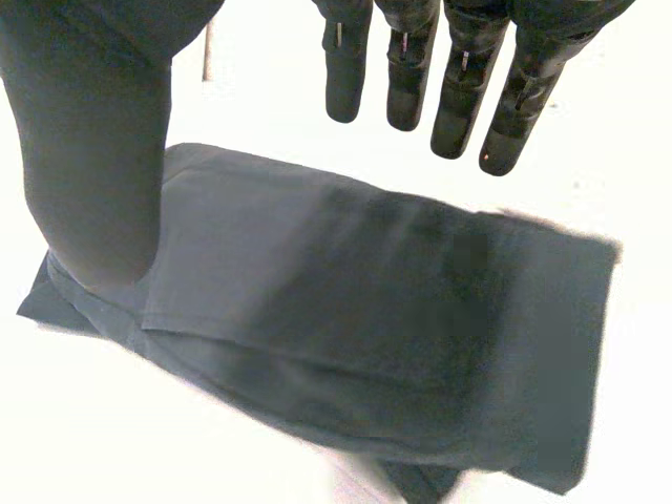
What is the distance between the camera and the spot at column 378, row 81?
About 28.1 inches.
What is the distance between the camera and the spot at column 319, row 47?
About 29.7 inches.
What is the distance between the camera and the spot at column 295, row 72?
About 31.5 inches.
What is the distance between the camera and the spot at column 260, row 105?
About 33.7 inches.
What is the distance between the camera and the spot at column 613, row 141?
About 21.8 inches.
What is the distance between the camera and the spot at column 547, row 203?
About 24.6 inches.
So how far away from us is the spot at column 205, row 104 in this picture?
Approximately 31.0 inches.
